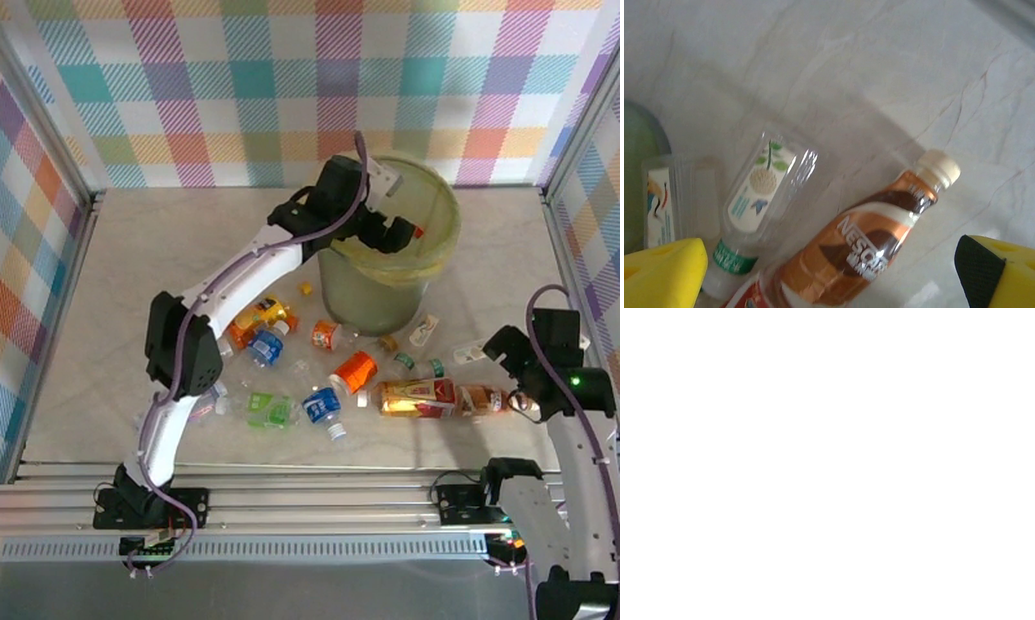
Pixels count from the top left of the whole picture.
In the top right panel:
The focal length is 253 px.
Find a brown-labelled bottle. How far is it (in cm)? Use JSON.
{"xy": [874, 244], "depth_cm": 18.3}
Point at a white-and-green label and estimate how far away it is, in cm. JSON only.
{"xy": [762, 193], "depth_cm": 20.3}
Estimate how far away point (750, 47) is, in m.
0.285
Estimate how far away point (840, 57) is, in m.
0.256
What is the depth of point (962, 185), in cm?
21.8
